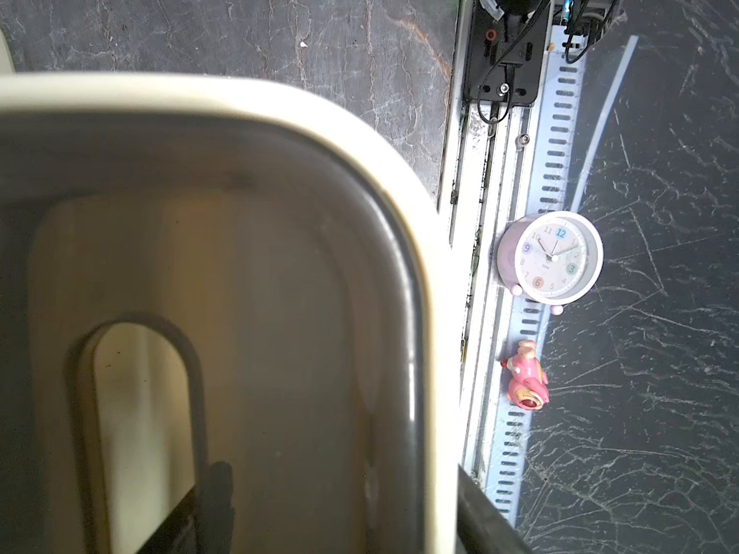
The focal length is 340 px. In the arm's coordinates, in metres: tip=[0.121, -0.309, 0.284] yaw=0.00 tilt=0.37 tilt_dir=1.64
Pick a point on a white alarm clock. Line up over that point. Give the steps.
White alarm clock: pixel (550, 246)
Going straight down, the gripper lands at: (339, 310)
Error right in the picture ≈ 0.208 m
Error up in the picture ≈ 0.063 m
Picture right, in the arm's axes = (cos(yaw), sin(yaw)) = (cos(0.00), sin(0.00)) = (1.000, 0.000)
Picture up, in the arm's axes = (-sin(yaw), cos(yaw)) = (0.000, 1.000)
Move = error right * picture right + error up * picture up = 0.208 * (1.000, 0.000) + 0.063 * (0.000, 1.000) = (0.208, 0.063) m
New position = tip + move = (0.121, -0.309) + (0.208, 0.063) = (0.329, -0.246) m
Distance to move = sqrt(0.208^2 + 0.063^2) = 0.217 m
Lined up before moving (within 0.02 m)? 0.217 >= 0.02, so no
